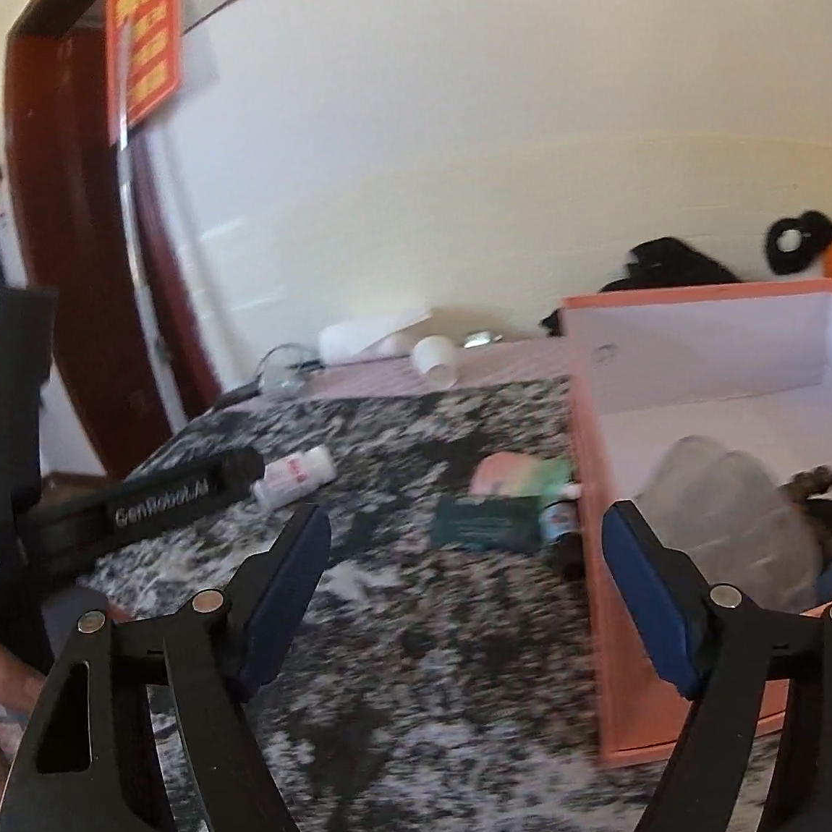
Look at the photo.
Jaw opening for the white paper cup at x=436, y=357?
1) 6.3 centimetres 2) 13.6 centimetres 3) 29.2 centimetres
1
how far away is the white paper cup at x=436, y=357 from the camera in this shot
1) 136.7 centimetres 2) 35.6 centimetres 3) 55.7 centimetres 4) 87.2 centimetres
3
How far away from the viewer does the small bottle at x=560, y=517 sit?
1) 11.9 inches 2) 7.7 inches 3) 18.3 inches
1
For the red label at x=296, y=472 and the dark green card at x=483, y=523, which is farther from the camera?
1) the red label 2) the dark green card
1
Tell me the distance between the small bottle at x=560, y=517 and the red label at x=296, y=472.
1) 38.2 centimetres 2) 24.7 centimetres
2
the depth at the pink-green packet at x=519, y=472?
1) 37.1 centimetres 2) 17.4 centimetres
1
